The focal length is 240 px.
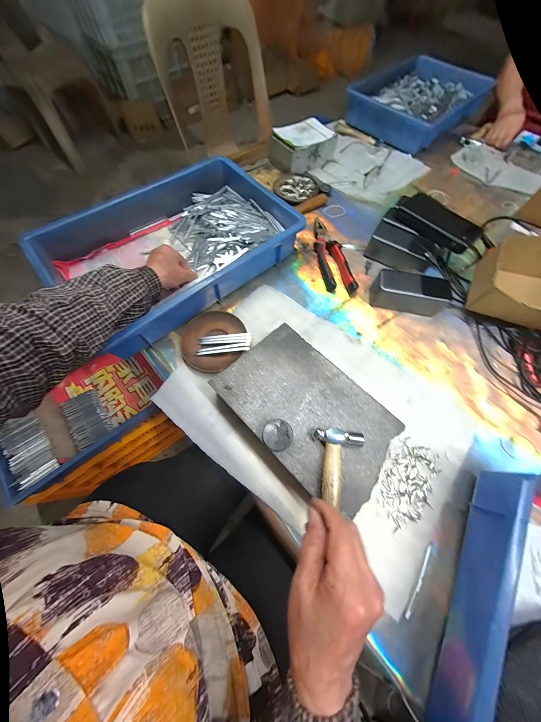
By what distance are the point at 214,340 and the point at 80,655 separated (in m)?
0.35

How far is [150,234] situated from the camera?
516 millimetres

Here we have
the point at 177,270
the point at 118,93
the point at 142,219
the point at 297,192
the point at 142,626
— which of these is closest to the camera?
the point at 142,626

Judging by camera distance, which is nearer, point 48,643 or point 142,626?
point 48,643

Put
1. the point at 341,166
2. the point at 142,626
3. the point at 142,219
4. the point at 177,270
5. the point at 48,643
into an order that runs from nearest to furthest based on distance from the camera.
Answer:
the point at 48,643 < the point at 142,626 < the point at 177,270 < the point at 142,219 < the point at 341,166

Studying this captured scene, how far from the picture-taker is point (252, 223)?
0.49 m

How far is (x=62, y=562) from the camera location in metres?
0.21

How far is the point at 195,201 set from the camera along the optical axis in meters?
0.54

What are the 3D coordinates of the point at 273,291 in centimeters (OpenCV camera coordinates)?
(0.6, -13.5, 46.3)

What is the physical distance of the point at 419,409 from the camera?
1.265 feet

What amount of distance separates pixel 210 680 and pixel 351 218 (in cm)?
78.6

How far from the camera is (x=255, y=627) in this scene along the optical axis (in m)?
0.30

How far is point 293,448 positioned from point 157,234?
0.53 m

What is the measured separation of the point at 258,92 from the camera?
0.83m

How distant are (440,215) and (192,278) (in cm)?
50.3

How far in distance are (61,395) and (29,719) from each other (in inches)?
29.37

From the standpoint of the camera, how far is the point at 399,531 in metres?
0.32

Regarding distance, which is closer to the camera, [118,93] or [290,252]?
[290,252]

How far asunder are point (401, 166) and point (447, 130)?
0.916ft

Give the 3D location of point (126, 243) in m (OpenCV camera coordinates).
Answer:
(-0.303, -0.248, 0.497)

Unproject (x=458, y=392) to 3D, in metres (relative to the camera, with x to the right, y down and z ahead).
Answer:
(0.319, 0.053, 0.400)

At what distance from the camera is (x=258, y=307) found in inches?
17.83

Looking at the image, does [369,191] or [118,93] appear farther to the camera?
[118,93]
